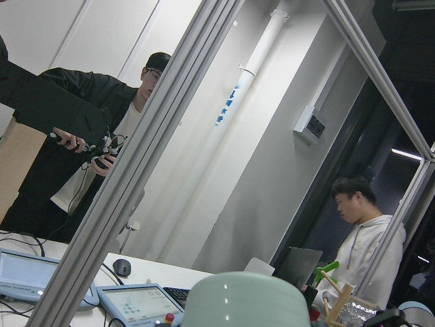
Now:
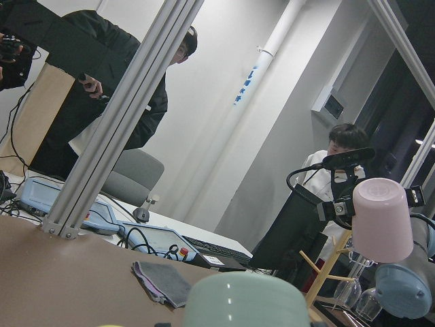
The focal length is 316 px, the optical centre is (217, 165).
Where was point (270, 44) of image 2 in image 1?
[251, 63]
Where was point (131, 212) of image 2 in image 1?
[111, 267]
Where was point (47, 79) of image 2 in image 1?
[16, 137]
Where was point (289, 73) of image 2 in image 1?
[271, 93]
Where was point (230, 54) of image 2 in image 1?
[211, 72]
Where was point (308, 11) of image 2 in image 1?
[290, 29]
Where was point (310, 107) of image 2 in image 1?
[293, 127]
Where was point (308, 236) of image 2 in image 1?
hidden
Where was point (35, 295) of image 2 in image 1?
out of view
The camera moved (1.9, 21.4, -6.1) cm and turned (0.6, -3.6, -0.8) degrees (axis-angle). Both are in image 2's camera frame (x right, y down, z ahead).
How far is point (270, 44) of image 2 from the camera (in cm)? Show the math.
In image 1: (251, 63)
Lens distortion: small
With the camera's turn undone = (251, 63) rotated by (-0.6, 3.6, 0.8) degrees = (273, 66)
Shift in y = 66 - 44 = 22 px
Pixels from centre = 66 - 165 = -99 px
Depth = (focal length * move down - pixels from centre * move ahead) / shift = (316 * 21.4 - (-99) * (-6.1)) / 22 = (6762.4 - 603.9) / 22 = 6158.5 / 22 = 279.9 cm
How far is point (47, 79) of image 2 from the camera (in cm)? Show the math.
In image 1: (16, 137)
Lens distortion: small
With the camera's turn undone = (16, 137) rotated by (-0.6, 3.6, 0.8) degrees = (43, 139)
Shift in y = 139 - 79 = 60 px
Pixels from centre = 139 - 165 = -26 px
Depth = (focal length * move down - pixels from centre * move ahead) / shift = (316 * 21.4 - (-26) * (-6.1)) / 60 = (6762.4 - 158.6) / 60 = 6603.8 / 60 = 110.1 cm
